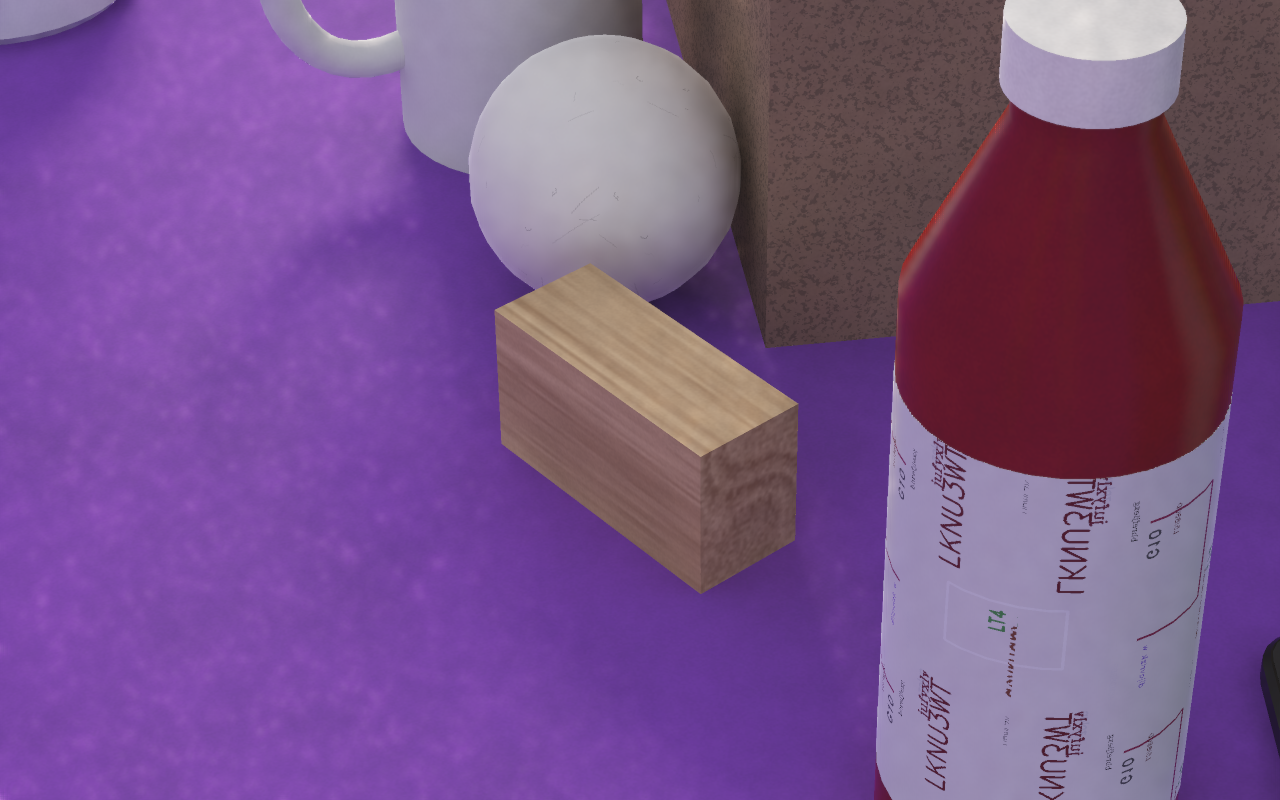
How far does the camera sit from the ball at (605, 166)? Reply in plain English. I'd say 70.4 centimeters.
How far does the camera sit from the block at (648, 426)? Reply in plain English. I'd say 65.2 centimeters.
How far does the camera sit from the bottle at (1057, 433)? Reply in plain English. I'd say 51.3 centimeters.
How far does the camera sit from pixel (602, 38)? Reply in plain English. I'd say 72.6 centimeters.
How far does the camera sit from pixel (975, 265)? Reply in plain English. I'd say 51.2 centimeters.
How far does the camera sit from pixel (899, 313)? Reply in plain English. I'd say 53.2 centimeters.
